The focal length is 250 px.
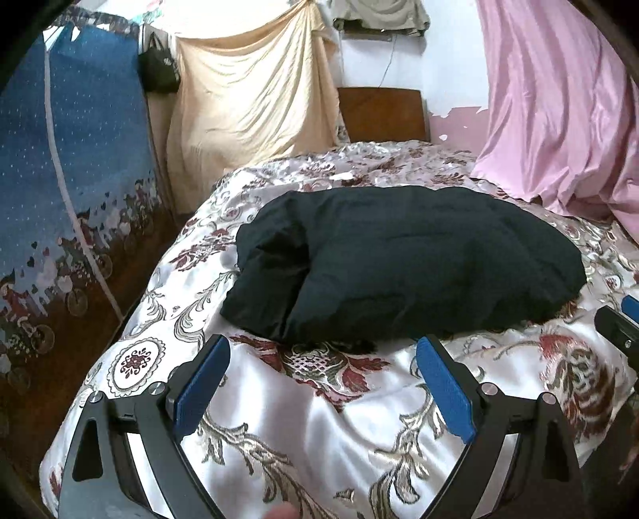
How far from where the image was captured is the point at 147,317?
0.792ft

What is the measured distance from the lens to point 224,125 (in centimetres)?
119.8

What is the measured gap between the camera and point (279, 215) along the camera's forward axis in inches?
11.69

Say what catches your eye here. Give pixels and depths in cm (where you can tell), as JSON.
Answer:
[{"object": "beige sheet", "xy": [248, 104], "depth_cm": 124.3}, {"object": "wooden headboard", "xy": [380, 116], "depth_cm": 162.2}, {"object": "blue patterned cloth", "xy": [67, 168]}, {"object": "black bag", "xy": [158, 67]}, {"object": "bulky black garment", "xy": [403, 263], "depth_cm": 22.2}, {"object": "pink curtain", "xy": [559, 111]}]

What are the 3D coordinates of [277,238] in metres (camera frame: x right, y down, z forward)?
(-0.045, -0.031, 0.255)

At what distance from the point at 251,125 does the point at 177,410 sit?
5.009 feet

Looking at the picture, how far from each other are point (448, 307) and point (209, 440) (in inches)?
9.14

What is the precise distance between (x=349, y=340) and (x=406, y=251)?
0.10 meters

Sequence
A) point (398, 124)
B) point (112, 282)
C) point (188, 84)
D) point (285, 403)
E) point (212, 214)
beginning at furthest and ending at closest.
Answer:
point (398, 124), point (188, 84), point (112, 282), point (212, 214), point (285, 403)

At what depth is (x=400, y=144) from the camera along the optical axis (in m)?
1.64

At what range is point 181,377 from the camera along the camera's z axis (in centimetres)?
7.4

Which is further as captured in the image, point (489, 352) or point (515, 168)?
point (515, 168)

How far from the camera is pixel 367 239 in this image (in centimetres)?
24.8

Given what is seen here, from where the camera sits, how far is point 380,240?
0.800ft

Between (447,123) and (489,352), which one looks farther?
(447,123)

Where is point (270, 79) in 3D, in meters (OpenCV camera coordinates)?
(-0.331, -1.250, 1.242)

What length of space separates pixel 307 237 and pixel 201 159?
1.26 metres

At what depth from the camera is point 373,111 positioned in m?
1.60
